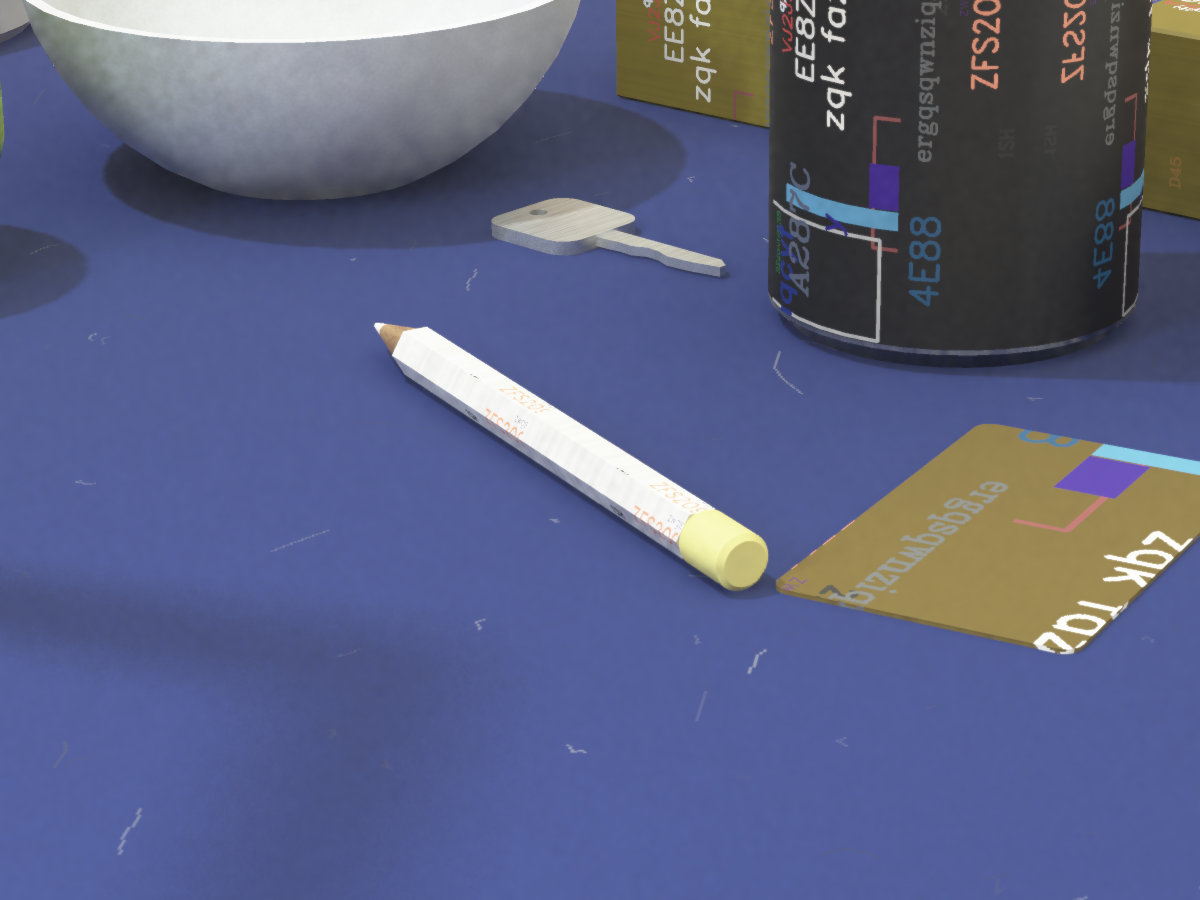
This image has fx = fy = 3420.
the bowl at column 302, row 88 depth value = 72.5 centimeters.
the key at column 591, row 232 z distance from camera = 73.4 centimeters.
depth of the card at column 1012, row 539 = 58.1 centimeters.
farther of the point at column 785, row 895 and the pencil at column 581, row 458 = The pencil at column 581, row 458.
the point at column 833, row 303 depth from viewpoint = 66.4 centimeters.
